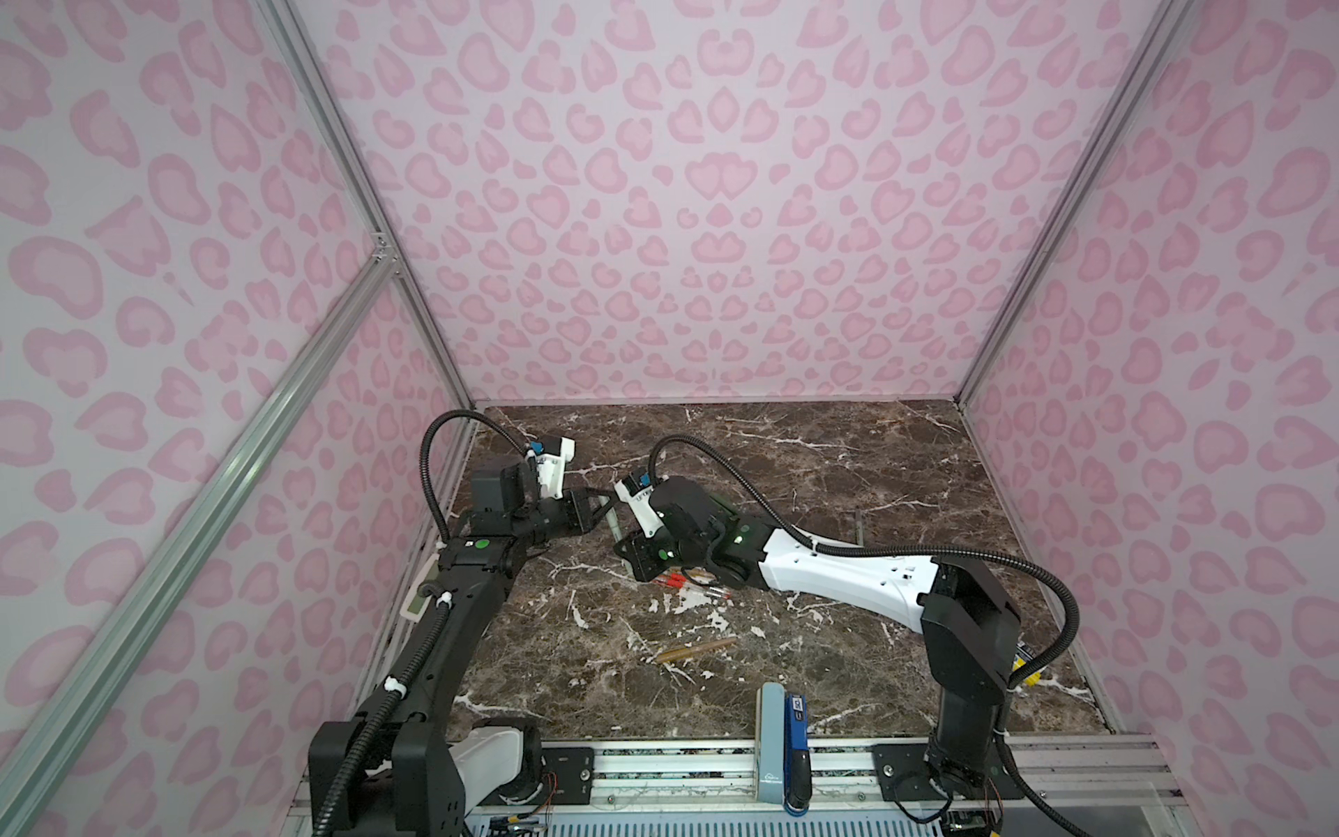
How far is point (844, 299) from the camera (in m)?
1.065
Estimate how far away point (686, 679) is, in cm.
83.7
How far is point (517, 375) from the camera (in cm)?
121.1
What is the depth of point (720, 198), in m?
0.920
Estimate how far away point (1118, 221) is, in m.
0.828
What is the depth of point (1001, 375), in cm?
114.4
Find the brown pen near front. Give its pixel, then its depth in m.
(664, 657), 0.857 m
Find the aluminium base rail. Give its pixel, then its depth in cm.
(1127, 768), 76.6 cm
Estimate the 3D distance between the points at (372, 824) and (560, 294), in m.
0.887
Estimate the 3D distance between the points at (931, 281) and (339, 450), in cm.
112.2
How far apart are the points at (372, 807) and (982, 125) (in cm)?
114.7
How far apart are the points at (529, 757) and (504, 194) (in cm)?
87.2
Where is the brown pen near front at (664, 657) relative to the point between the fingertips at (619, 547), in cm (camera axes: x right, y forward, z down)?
6.7, 4.6, 18.9
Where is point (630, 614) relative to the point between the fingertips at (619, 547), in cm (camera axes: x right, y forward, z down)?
0.5, 9.7, 13.4
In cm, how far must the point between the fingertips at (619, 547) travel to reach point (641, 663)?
20.6
